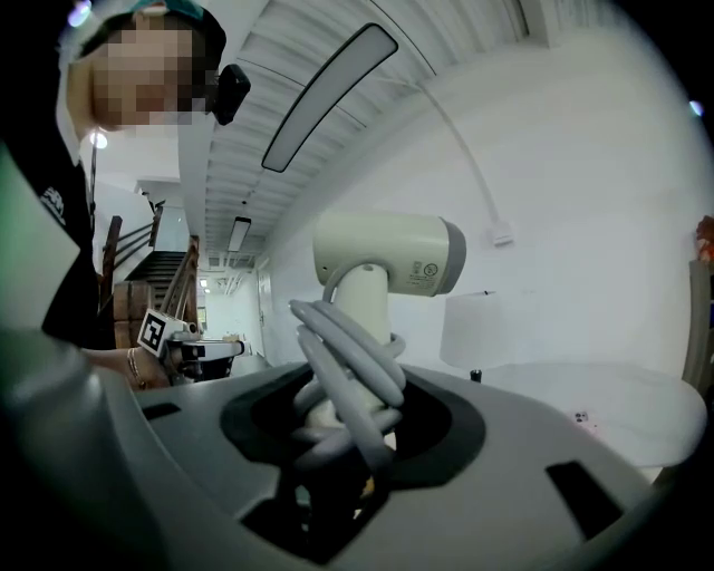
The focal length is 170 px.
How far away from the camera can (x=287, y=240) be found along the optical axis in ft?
7.630

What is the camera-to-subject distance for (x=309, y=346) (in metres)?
0.083

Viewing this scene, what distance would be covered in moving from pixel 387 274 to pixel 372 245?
0.97 inches

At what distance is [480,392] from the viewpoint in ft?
0.197

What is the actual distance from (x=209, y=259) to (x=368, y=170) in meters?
4.479

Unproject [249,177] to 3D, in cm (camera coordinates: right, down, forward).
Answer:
(-124.6, -122.7, 158.8)

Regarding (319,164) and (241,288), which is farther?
(241,288)

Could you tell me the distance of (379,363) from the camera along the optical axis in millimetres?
82

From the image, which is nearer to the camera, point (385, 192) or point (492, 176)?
point (492, 176)

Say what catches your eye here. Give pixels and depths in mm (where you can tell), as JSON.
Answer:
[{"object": "hair dryer", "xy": [385, 257], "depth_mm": 121}, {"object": "grey cord", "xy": [347, 367]}]

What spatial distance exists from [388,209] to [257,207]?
7.062 ft

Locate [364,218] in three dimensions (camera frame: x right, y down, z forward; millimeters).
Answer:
(6, -51, 127)

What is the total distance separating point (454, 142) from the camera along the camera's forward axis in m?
0.700

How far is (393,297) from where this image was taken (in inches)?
40.91

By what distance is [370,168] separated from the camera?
115.4 cm

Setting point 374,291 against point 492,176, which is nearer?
point 374,291

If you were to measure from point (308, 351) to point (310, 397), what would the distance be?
0.025m

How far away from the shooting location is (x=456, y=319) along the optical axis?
39.0 centimetres
